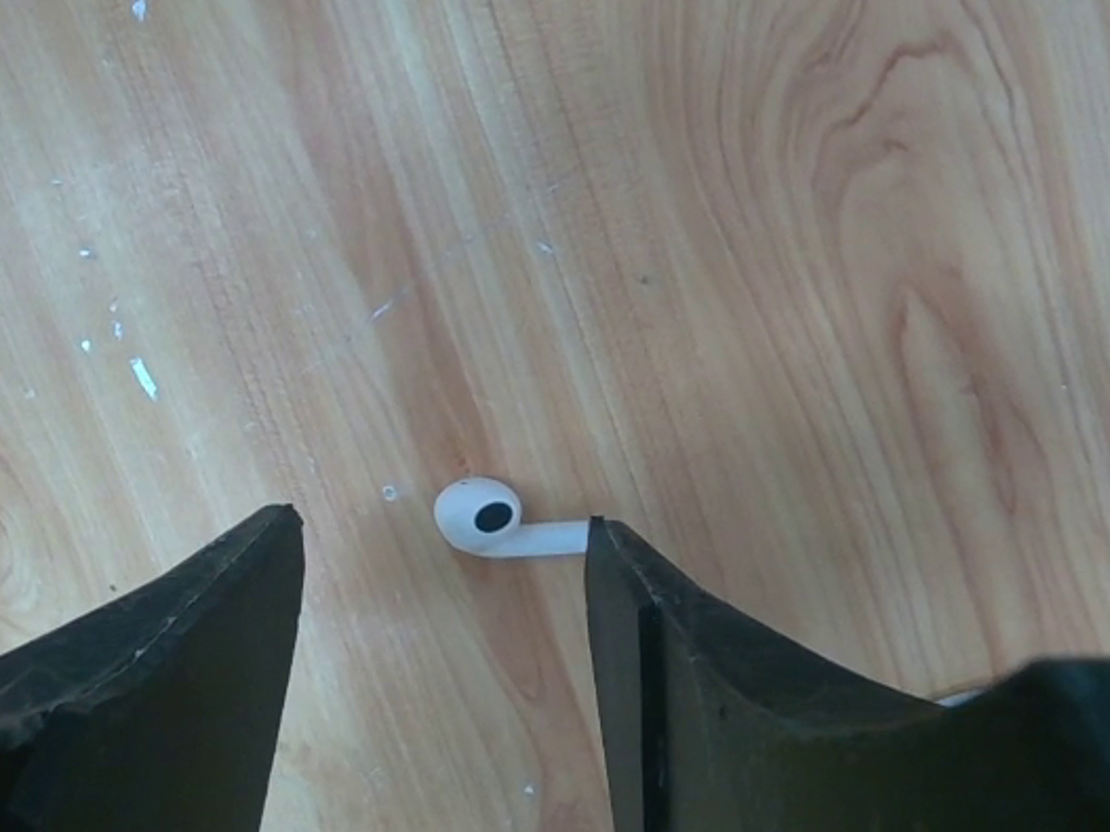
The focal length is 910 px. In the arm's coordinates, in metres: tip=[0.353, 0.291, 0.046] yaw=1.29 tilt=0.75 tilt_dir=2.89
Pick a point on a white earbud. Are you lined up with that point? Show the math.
White earbud: pixel (481, 525)
Going straight down, the gripper lands at: (449, 502)
Gap right in the image ≈ 0.006 m
Gap up in the image ≈ -0.005 m
Image right, in the arm's axes = (cos(yaw), sin(yaw)) = (cos(1.29), sin(1.29)) = (0.277, 0.961)
Image up, in the arm's axes = (-sin(yaw), cos(yaw)) = (-0.961, 0.277)
Move = gap right × image right + gap up × image up = 0.006 × (0.277, 0.961) + (-0.005) × (-0.961, 0.277) = (0.006, 0.004) m
New position = tip + move = (0.353, 0.291) + (0.006, 0.004) = (0.359, 0.295) m
Length of the move = √(0.006² + 0.004²) = 0.007 m
Lined up (within 0.02 m)? 0.007 < 0.02, so yes
